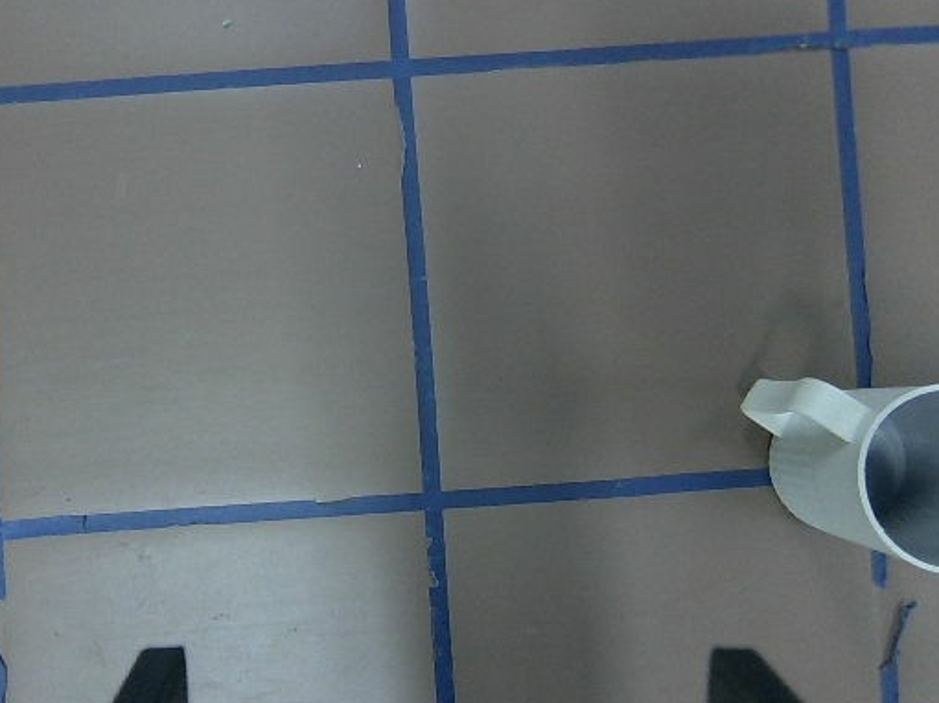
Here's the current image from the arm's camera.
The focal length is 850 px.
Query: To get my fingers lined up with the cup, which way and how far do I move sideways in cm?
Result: Right by 19.8 centimetres.
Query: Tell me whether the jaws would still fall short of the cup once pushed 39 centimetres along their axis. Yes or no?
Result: No.
